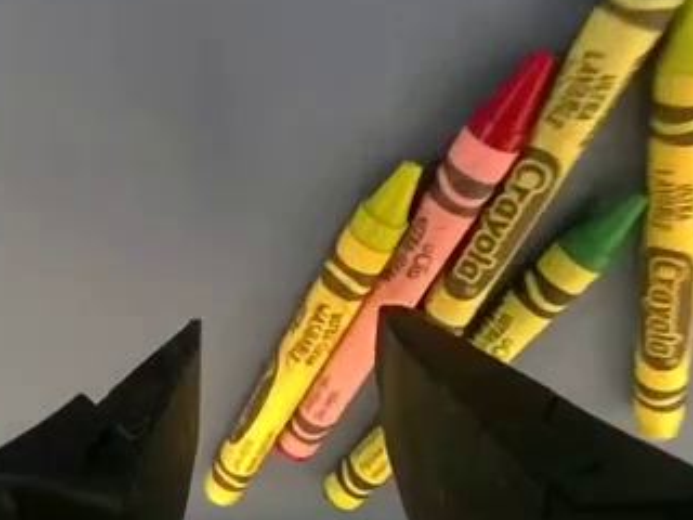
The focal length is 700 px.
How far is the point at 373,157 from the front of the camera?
11.0 centimetres

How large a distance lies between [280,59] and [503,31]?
0.100 ft

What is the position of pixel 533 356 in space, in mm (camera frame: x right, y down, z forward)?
(35, 18, 143)

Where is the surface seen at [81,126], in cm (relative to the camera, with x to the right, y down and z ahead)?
(-4.0, -2.0, 10.0)

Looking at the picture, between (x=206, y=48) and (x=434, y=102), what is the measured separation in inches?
1.34

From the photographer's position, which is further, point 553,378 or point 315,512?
point 315,512

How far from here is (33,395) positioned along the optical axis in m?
0.139

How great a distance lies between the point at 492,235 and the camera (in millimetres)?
118

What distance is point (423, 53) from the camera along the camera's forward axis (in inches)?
3.92

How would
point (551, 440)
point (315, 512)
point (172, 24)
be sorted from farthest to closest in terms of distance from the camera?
point (315, 512) > point (172, 24) > point (551, 440)

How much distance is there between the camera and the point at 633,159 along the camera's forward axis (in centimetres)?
11.6

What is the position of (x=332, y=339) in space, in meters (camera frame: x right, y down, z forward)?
(-0.003, 0.014, 0.132)

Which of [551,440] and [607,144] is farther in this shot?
[607,144]

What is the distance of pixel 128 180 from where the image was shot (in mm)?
108

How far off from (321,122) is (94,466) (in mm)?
62

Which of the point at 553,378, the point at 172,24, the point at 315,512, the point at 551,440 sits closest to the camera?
the point at 551,440

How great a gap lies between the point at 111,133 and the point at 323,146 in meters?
0.032

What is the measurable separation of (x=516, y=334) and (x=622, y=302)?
0.064ft

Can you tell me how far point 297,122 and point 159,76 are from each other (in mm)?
22

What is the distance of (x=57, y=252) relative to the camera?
0.379ft

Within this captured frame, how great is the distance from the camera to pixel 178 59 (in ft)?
0.313

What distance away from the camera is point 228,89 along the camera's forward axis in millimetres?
100

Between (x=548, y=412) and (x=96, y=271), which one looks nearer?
(x=548, y=412)
